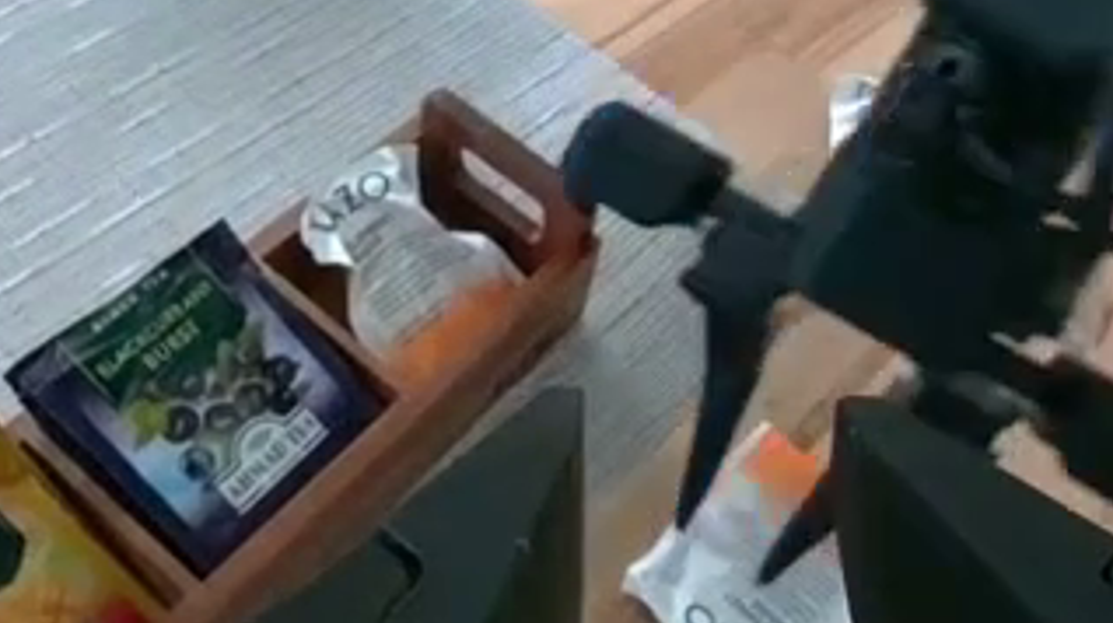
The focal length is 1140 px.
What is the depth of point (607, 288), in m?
0.42
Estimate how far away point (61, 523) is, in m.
0.29
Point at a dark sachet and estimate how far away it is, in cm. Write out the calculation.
Pixel: (194, 390)
Endpoints: (112, 301), (288, 495)
Span in pixels = sqrt((288 - 112)^2 + (495 - 301)^2) = 262 px
Actual span: about 7.1 cm
Depth = focal length * actual span / span in pixels = 1140 * 7.1 / 262 = 30.9 cm
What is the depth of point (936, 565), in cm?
8.2
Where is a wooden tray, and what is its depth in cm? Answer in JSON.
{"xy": [491, 187], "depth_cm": 36.6}
